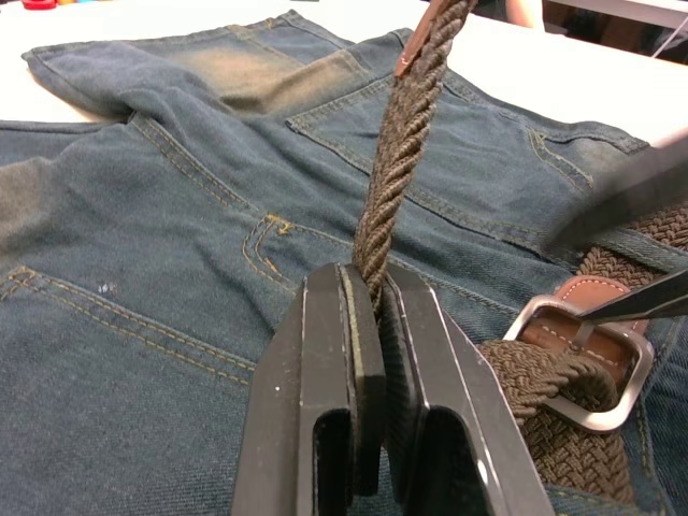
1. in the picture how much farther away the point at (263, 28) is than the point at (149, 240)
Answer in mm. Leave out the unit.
253
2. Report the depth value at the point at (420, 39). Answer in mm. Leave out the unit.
89
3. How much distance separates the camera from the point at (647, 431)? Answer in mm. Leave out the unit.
146
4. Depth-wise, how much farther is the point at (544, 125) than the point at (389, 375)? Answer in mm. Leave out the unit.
270
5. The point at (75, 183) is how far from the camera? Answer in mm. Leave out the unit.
228
